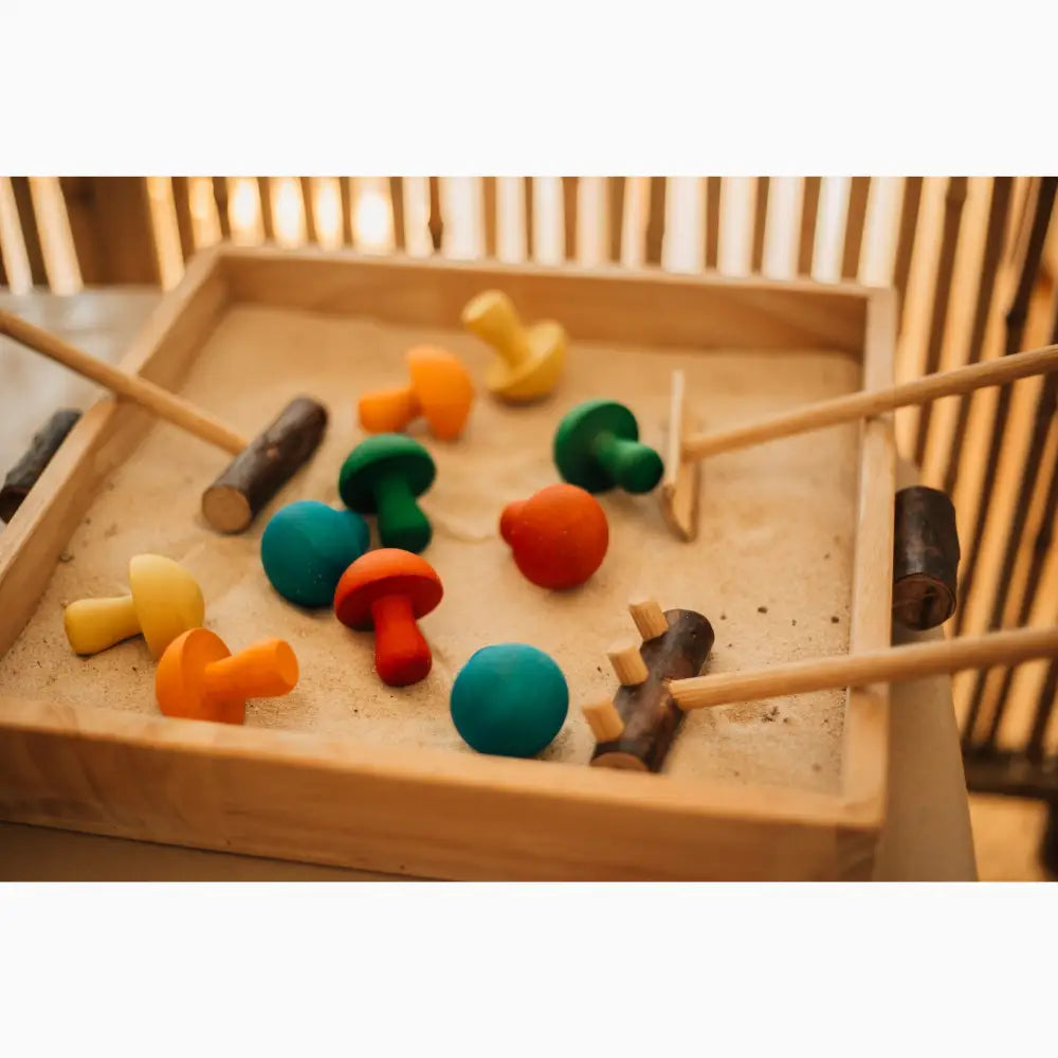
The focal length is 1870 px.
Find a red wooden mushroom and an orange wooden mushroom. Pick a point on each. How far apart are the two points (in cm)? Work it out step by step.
Red wooden mushroom: at (390, 609), depth ≈ 74.8 cm
Orange wooden mushroom: at (220, 676), depth ≈ 71.2 cm
Gap across the image ≈ 6.7 cm
Depth gap = 74.8 − 71.2 = 3.6 cm
Total distance = √(gap across the image² + depth gap²) = √(6.7² + 3.6²) = 7.6 cm
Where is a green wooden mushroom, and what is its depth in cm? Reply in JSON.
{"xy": [389, 488], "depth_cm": 82.3}
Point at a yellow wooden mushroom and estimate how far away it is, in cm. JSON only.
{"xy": [139, 609], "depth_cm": 74.5}
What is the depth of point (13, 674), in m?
0.746
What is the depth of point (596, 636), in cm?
77.1
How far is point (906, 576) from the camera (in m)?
0.751
